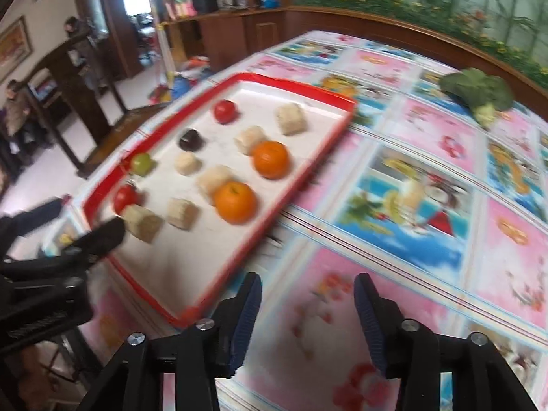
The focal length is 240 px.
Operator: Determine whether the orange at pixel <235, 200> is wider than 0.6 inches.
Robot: Yes.
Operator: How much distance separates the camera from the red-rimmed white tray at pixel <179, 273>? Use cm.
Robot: 17.5 centimetres.
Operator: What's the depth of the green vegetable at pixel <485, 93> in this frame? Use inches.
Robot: 10.6 inches.
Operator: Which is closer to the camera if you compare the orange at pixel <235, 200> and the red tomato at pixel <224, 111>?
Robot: The orange.
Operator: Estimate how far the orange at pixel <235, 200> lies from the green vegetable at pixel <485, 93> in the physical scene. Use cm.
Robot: 39.5 centimetres.
